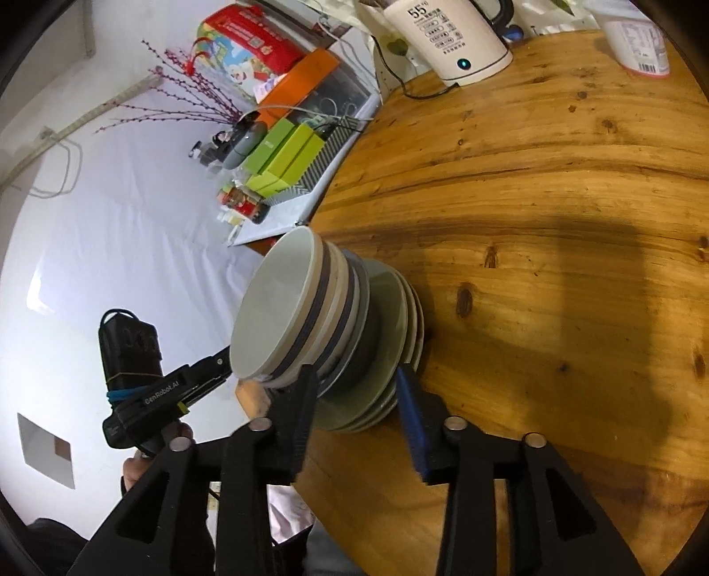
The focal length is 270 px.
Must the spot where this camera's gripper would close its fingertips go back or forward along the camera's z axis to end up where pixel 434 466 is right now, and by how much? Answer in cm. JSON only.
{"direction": "back", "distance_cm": 6.7}

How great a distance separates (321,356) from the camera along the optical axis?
0.487ft

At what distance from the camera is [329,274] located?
150 millimetres

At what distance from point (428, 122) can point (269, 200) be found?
52.2 centimetres

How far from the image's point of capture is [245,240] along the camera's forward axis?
0.862 meters

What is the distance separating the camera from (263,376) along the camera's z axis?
0.148 m

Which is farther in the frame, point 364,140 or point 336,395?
point 364,140

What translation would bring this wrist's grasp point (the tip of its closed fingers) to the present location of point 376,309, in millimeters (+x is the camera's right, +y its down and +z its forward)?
(15, -30, 64)

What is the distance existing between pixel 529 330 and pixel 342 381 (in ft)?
0.393

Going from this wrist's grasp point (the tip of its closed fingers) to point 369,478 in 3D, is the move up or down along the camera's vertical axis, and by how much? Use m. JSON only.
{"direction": "down", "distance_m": 0.097}

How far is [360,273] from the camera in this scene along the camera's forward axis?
172 millimetres

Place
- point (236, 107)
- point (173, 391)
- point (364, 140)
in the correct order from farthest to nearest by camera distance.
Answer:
1. point (236, 107)
2. point (364, 140)
3. point (173, 391)

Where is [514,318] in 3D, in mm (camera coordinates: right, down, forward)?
(101, 11, 150)

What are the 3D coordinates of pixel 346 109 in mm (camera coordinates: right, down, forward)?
(-20, -516, 602)

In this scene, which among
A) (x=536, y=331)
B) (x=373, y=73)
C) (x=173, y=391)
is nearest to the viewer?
(x=536, y=331)

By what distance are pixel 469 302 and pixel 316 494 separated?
20.8 cm

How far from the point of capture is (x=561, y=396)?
0.109 m

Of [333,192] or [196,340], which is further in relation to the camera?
[196,340]

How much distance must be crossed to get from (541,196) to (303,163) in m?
0.523

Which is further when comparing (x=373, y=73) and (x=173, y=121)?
(x=173, y=121)

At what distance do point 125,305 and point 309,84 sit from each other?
108.4cm

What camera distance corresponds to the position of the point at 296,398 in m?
0.090

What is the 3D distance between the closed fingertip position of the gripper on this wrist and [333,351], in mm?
27

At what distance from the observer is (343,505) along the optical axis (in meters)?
0.175

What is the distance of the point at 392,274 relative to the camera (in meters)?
0.199

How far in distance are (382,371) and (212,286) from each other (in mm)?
1135

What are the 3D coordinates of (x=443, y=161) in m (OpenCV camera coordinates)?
(0.101, -0.156, 0.264)
